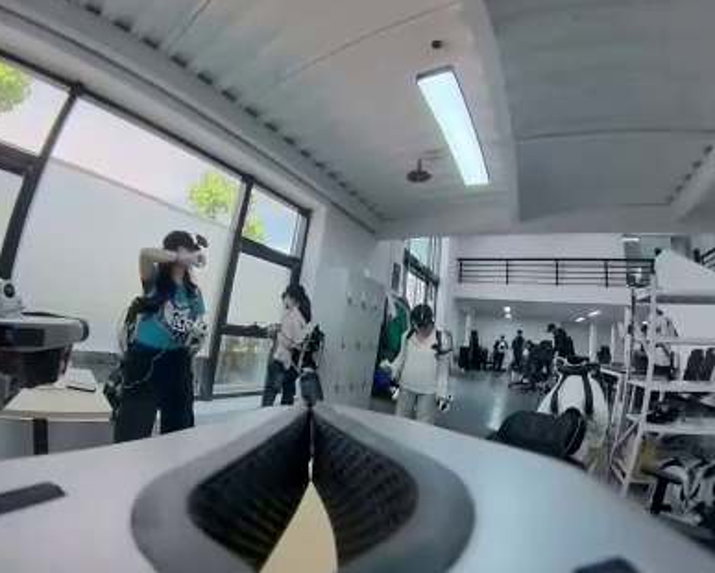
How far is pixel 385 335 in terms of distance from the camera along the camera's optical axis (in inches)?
153.17

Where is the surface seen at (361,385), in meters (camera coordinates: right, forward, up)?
(0.057, 3.116, -1.124)

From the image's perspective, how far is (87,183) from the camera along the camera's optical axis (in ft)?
4.346

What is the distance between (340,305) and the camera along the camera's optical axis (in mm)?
2718

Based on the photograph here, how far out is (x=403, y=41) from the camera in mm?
1257

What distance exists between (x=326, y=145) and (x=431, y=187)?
124.3 centimetres

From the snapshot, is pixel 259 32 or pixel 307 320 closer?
pixel 259 32

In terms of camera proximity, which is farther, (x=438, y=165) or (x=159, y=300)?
(x=438, y=165)

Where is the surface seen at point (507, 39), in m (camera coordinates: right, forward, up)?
(0.873, 1.138, 1.313)

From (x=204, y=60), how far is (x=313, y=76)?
77.5 centimetres

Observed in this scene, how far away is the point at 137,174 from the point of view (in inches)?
63.90

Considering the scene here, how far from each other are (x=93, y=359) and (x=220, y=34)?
2.396 metres

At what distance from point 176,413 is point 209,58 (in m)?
2.277

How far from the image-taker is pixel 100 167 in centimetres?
138.1

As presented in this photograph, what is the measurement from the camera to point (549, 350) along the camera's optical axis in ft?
16.181

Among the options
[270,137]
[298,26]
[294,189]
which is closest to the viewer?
[298,26]

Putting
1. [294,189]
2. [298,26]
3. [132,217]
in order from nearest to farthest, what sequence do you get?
1. [298,26]
2. [132,217]
3. [294,189]

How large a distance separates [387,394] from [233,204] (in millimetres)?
3220

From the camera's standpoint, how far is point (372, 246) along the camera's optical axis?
3.869m

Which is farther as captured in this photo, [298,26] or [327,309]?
[327,309]

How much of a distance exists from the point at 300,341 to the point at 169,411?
3.777 feet

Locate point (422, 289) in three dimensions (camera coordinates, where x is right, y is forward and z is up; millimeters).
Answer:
(1068, 4613, -51)

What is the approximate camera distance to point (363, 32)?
3.975 ft
